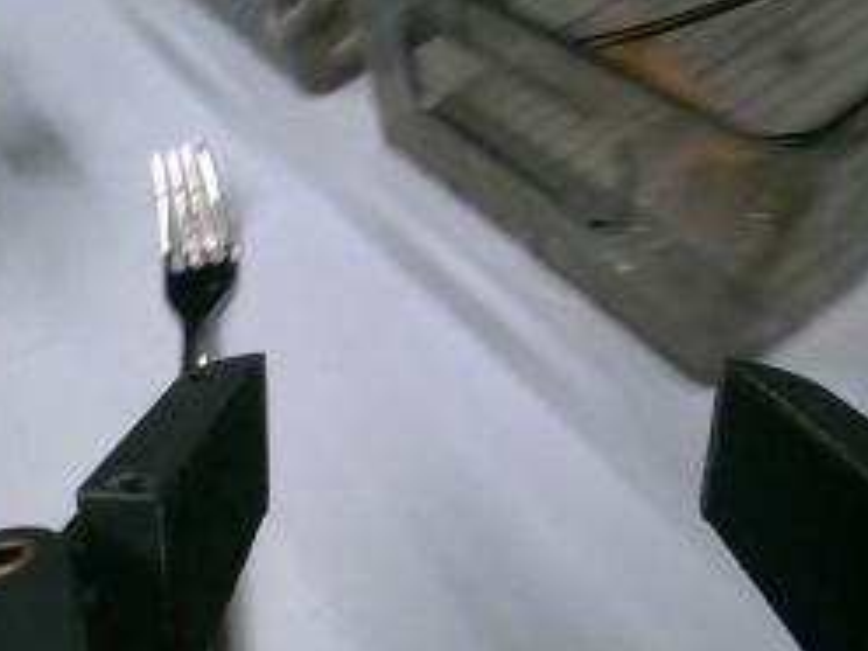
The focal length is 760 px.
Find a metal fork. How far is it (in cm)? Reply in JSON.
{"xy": [197, 239], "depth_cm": 25.2}
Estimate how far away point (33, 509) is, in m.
0.199
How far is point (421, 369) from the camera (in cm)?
20.6
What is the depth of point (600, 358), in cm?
19.9
